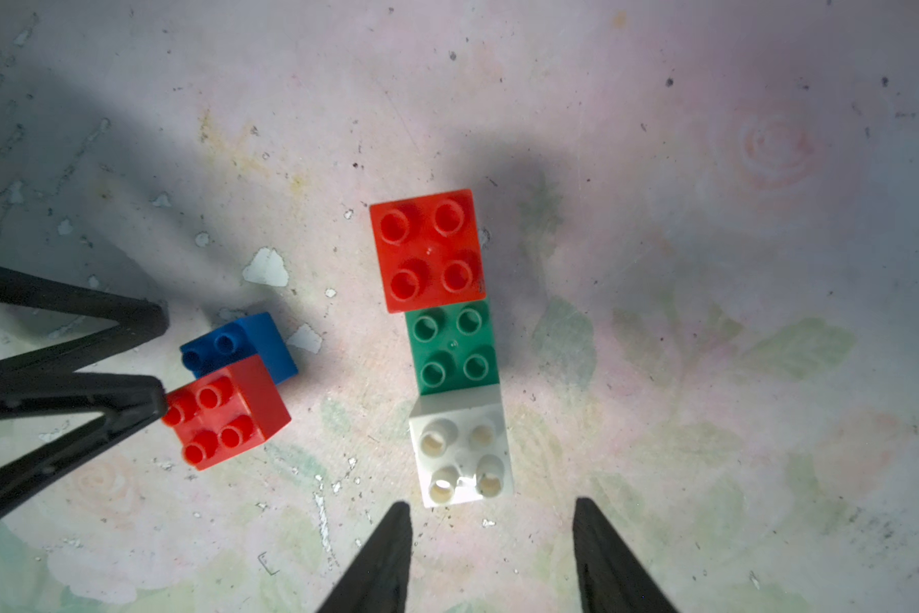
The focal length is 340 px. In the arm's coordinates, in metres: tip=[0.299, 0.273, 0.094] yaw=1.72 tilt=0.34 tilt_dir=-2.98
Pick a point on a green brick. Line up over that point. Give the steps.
Green brick: pixel (450, 333)
Going straight down, the gripper lands at: (484, 472)
Offset right in the image ≈ -0.013 m
Offset up in the image ≈ 0.039 m
Image right, in the arm's axes = (cos(yaw), sin(yaw)) = (cos(1.72), sin(1.72)) = (-0.149, 0.989)
Image up, in the arm's axes = (-sin(yaw), cos(yaw)) = (-0.989, -0.149)
Move = offset right · image right + offset up · image up = -0.013 · (-0.149, 0.989) + 0.039 · (-0.989, -0.149) = (-0.037, -0.019) m
Target = tip + move = (0.299, 0.273) + (-0.037, -0.019) = (0.262, 0.254) m
Distance to move = √((-0.037)² + (-0.019)²) = 0.042 m
Already lined up (within 0.02 m)? 0.042 ≥ 0.02, so no
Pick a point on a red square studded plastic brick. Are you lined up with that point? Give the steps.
Red square studded plastic brick: pixel (426, 237)
Going straight down, the gripper lands at: (484, 472)
Offset right in the image ≈ -0.019 m
Offset up in the image ≈ 0.071 m
Image right, in the arm's axes = (cos(yaw), sin(yaw)) = (cos(1.72), sin(1.72)) = (-0.149, 0.989)
Image up, in the arm's axes = (-sin(yaw), cos(yaw)) = (-0.989, -0.149)
Move = offset right · image right + offset up · image up = -0.019 · (-0.149, 0.989) + 0.071 · (-0.989, -0.149) = (-0.067, -0.029) m
Target = tip + move = (0.299, 0.273) + (-0.067, -0.029) = (0.232, 0.244) m
Distance to move = √((-0.067)² + (-0.029)²) = 0.073 m
Lined up (within 0.02 m)? 0.073 ≥ 0.02, so no
